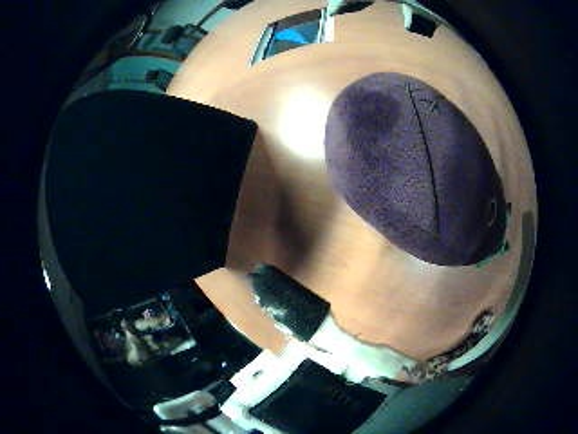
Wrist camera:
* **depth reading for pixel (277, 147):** 15 cm.
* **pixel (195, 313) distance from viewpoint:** 60 cm.
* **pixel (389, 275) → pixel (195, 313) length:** 101 cm.
